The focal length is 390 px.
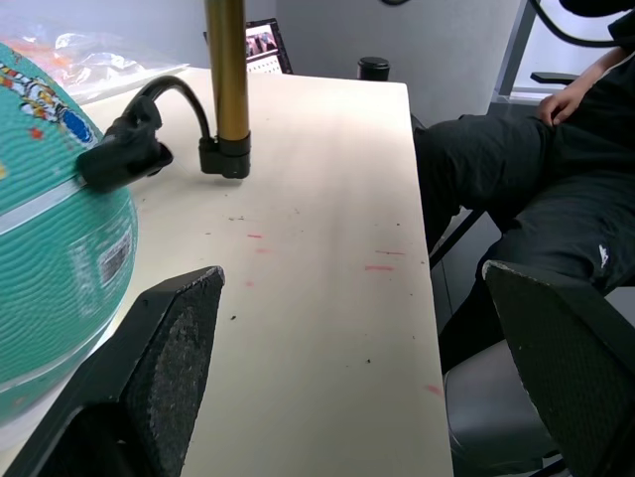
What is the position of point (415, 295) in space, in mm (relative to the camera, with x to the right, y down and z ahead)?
(63, 37, 257)

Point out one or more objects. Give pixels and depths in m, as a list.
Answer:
- ball (49, 198): 0.123 m

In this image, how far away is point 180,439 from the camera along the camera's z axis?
0.231ft

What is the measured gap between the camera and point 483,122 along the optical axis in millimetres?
864

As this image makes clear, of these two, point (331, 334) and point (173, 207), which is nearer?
point (331, 334)

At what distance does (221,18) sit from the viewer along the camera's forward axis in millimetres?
271

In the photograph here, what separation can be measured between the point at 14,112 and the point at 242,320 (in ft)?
0.491

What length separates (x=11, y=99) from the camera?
0.413ft

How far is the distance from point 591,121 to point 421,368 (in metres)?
0.897

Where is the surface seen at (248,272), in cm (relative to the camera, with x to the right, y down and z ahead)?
(-4.8, 2.3, 26.5)

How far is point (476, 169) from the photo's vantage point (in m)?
0.846

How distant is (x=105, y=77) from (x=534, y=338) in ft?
2.023

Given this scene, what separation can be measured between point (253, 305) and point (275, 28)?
3.748 ft

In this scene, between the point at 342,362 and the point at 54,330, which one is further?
the point at 342,362

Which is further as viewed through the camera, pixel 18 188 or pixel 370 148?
pixel 370 148

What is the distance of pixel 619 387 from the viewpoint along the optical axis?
0.061 meters

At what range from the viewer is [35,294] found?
123mm

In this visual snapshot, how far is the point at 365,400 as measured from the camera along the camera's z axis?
0.194 meters
